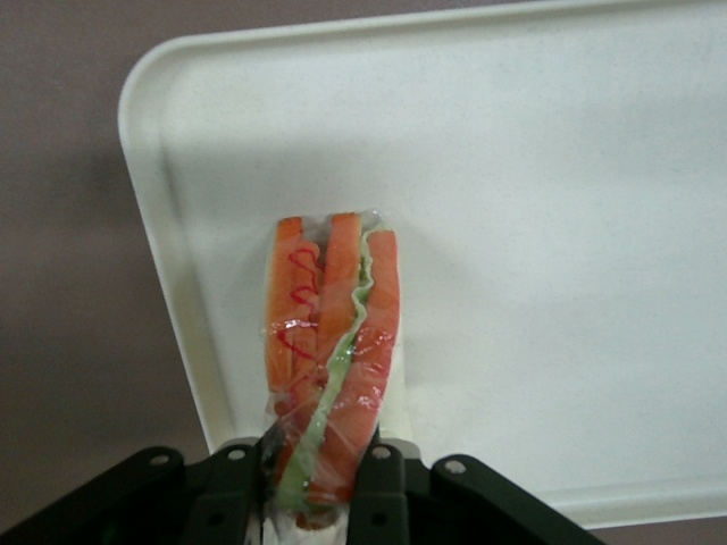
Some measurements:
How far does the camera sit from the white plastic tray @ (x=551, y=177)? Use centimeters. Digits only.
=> 18.8
